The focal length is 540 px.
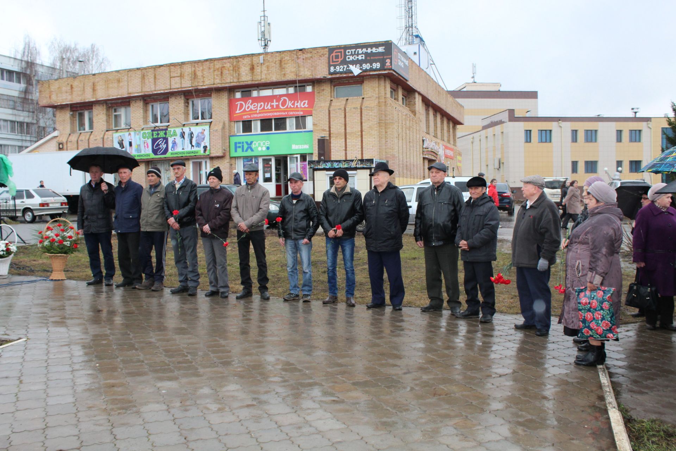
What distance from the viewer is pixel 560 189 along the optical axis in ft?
102

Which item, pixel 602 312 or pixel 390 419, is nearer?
pixel 390 419

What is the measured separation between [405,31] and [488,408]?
152 feet

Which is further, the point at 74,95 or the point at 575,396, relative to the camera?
the point at 74,95

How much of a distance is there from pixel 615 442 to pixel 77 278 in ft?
31.8

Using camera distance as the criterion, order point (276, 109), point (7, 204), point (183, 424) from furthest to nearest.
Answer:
point (276, 109)
point (7, 204)
point (183, 424)

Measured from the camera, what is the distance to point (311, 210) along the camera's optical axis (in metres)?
8.49

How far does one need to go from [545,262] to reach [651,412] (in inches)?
89.8

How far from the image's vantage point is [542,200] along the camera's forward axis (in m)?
6.55

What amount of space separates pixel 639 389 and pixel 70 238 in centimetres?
944

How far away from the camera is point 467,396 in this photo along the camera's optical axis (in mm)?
4426

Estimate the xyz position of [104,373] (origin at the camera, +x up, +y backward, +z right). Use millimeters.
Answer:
(-1349, -4938, -2132)

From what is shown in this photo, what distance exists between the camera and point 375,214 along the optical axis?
7.94 m

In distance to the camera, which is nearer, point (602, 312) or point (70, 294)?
point (602, 312)

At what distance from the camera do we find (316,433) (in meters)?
3.72

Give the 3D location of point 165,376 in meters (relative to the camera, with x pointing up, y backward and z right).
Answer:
(-1.35, -4.86, -1.55)

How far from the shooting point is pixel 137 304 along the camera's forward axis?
26.5ft

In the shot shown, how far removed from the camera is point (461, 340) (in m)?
6.13

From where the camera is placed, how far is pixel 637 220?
701cm

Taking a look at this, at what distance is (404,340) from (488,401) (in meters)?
1.86

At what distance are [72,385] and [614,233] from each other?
202 inches

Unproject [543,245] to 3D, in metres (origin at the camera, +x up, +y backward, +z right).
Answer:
(-0.24, -6.44, 2.44)

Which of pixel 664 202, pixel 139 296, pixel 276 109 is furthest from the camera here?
pixel 276 109
